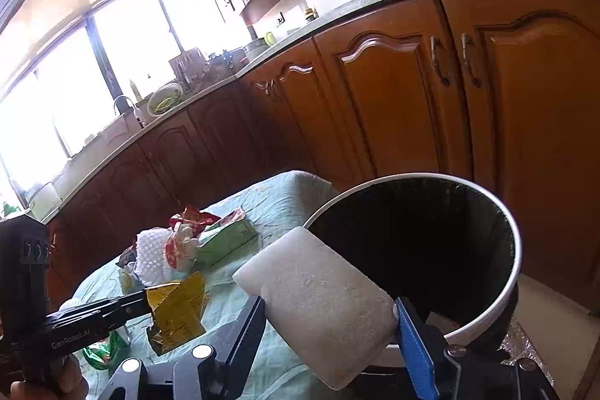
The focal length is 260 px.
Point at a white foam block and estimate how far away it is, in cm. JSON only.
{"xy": [317, 302], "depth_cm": 11.9}
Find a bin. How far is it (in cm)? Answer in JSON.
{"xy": [515, 247], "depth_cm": 14.9}
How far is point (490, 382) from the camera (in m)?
0.06
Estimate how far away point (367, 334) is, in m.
0.11
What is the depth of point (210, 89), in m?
1.22
